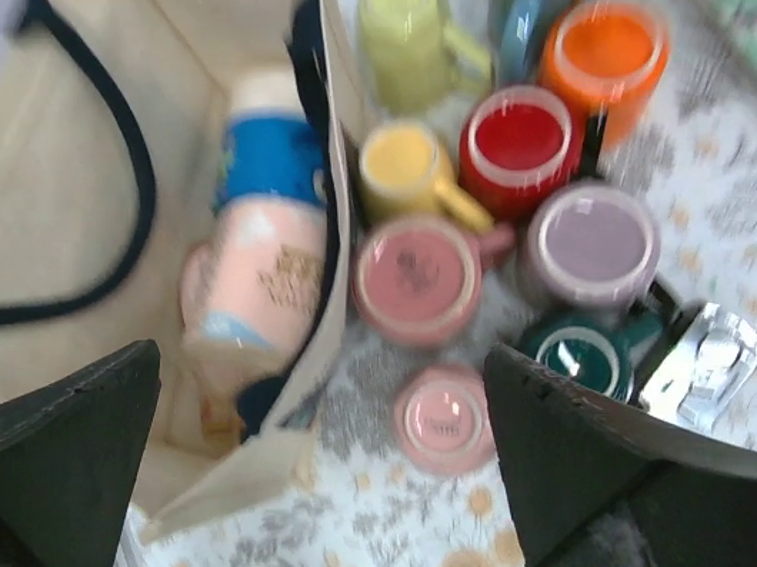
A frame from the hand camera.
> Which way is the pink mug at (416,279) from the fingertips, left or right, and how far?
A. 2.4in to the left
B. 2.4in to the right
B
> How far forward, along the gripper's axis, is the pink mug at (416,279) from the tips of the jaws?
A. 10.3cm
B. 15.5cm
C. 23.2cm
B
